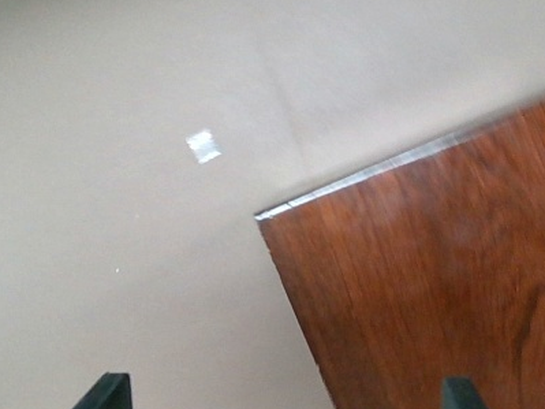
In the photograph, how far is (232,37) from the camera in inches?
21.66

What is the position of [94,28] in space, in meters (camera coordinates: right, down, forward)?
(-0.185, -0.184, 0.564)

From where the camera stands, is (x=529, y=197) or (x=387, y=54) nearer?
(x=529, y=197)

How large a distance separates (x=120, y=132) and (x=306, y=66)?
0.208 meters

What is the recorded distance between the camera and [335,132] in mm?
548

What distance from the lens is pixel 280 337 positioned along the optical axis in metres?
0.574

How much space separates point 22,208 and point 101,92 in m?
0.156

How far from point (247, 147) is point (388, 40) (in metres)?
0.180

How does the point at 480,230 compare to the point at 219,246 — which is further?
the point at 219,246

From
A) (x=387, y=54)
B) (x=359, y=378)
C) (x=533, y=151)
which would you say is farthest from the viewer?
(x=387, y=54)

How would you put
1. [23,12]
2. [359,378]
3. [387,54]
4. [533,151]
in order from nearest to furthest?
[533,151] → [359,378] → [387,54] → [23,12]

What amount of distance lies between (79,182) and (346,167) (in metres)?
0.287

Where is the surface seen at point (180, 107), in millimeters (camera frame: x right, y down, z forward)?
(-95, -101, 562)

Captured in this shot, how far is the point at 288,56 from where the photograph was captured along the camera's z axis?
1.791 ft

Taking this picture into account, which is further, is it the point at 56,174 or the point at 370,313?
the point at 56,174

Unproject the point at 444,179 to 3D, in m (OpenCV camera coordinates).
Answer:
(0.112, -0.016, 0.338)

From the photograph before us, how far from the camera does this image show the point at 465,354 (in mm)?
348

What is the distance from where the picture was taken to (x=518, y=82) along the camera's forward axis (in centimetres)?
52.4

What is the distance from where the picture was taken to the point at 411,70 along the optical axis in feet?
1.752

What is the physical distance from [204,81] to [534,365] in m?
0.403

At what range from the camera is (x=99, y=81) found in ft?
1.865

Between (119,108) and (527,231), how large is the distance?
1.375ft

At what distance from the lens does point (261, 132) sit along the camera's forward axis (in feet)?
1.824
